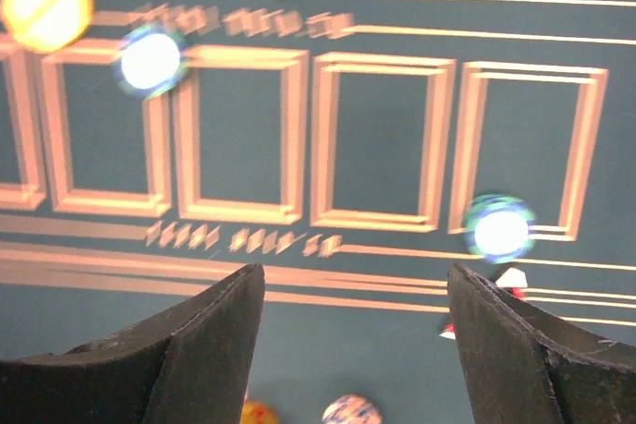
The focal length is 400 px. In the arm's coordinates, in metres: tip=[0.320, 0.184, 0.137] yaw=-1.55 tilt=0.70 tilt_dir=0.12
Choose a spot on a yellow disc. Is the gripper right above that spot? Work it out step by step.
Yellow disc: at (46, 20)
Spot straight below the gripper: (369, 241)
Offset right in the picture ~ -0.203 m
Offset up in the picture ~ 0.140 m
Picture right, in the arm's axes = (cos(yaw), sin(yaw)) = (cos(-1.55), sin(-1.55)) = (0.021, -1.000)
Picture up, in the arm's axes = (-sin(yaw), cos(yaw)) = (1.000, 0.021)
Move = offset right * picture right + offset up * picture up = -0.203 * (0.021, -1.000) + 0.140 * (1.000, 0.021) = (0.136, 0.206) m
Goal = tip + move = (0.320, 0.184) + (0.136, 0.206) = (0.456, 0.390) m
Distance to move = sqrt(0.136**2 + 0.206**2) = 0.247 m
Lined up (within 0.02 m)? 0.247 >= 0.02, so no
